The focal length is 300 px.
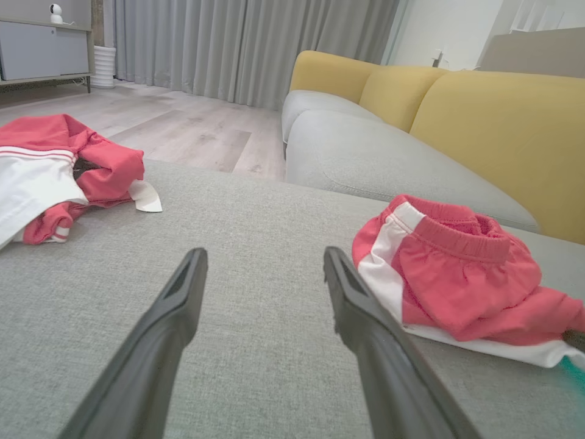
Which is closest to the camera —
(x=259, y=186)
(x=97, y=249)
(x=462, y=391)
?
(x=462, y=391)

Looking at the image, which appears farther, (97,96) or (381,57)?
(381,57)

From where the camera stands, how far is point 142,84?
3.397 meters

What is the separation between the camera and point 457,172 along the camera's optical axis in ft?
2.870

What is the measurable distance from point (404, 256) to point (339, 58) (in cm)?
288.2

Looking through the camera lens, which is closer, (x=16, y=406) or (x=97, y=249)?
(x=16, y=406)

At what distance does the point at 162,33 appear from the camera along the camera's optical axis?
322.5 centimetres

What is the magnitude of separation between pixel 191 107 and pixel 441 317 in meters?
2.990

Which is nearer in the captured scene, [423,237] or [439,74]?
[423,237]

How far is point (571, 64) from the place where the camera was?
1.174m

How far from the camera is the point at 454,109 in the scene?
1300 millimetres

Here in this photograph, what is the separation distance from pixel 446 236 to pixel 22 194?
32.0cm

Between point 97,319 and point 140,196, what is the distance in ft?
0.533

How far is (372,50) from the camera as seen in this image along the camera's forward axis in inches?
135.68

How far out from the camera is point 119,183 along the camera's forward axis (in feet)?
0.885

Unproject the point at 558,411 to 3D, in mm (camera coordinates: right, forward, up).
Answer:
(178, 199, -128)

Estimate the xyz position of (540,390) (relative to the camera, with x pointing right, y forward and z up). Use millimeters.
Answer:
(173, 209, -119)

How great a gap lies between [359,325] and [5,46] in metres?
2.440

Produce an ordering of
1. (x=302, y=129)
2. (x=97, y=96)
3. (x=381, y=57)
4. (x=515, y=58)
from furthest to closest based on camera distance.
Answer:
(x=381, y=57), (x=97, y=96), (x=515, y=58), (x=302, y=129)

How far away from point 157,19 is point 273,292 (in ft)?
13.009

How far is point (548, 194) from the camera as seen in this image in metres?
0.783

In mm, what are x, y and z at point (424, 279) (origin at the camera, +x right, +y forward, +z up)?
(92, 215, -42)

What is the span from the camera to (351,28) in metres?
3.342
